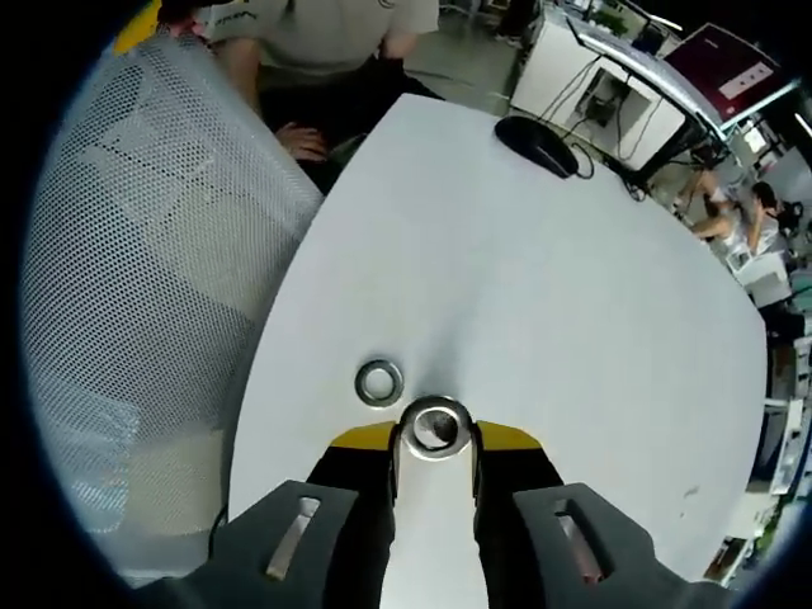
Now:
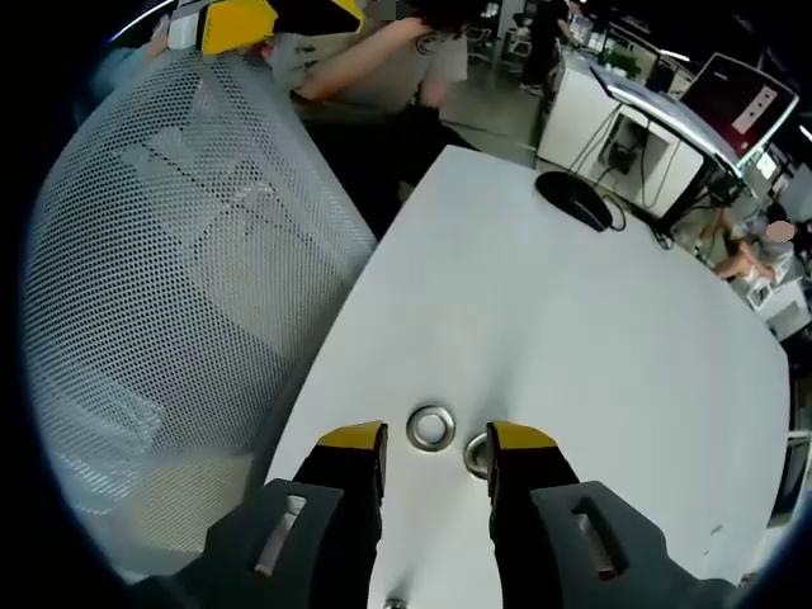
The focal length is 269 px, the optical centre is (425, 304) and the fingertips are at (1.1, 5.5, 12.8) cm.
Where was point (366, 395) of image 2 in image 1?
[315, 352]
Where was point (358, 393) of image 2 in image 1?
[307, 352]
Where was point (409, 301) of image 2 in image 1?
[354, 255]
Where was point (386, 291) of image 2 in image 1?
[331, 246]
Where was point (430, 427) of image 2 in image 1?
[379, 381]
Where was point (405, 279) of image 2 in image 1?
[351, 233]
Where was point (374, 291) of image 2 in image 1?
[322, 248]
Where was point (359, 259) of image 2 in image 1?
[305, 216]
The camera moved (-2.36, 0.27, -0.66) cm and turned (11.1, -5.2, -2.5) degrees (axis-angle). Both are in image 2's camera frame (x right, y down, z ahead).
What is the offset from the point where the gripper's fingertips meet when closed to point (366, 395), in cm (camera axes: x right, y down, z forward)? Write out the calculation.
Match in image 1: (315, 352)
Lens distortion: too large to triangulate
Depth ≈ 19.5 cm
Right of the camera ≈ -4.5 cm
Down from the camera ≈ 7.0 cm
Offset = (right, down, depth) − fingertips = (-4.5, 7.0, 19.5) − (1.1, 5.5, 12.8) = (-5.6, 1.5, 6.7) cm
If I closed now, would that point be between the fingertips? no
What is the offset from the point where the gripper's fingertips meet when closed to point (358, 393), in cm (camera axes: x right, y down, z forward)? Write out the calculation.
Match in image 1: (307, 352)
Lens distortion: too large to triangulate
Depth ≈ 19.5 cm
Right of the camera ≈ -5.1 cm
Down from the camera ≈ 6.9 cm
Offset = (right, down, depth) − fingertips = (-5.1, 6.9, 19.5) − (1.1, 5.5, 12.8) = (-6.2, 1.4, 6.7) cm
If I closed now, would that point be between the fingertips? no
